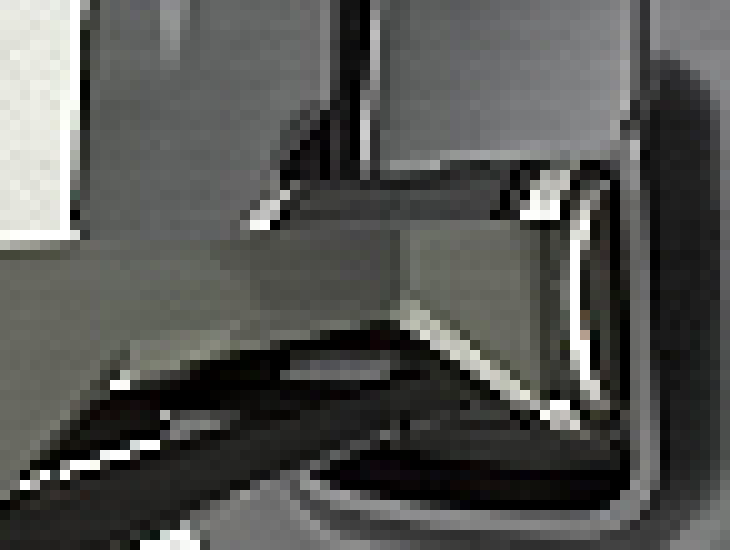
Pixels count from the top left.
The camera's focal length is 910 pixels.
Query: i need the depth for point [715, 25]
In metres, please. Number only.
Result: 0.396
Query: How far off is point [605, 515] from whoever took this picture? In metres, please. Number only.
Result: 0.390
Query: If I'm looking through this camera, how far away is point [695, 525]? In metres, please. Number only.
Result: 0.390
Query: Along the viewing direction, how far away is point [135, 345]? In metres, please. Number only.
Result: 0.211
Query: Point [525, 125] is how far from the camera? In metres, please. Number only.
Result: 0.491
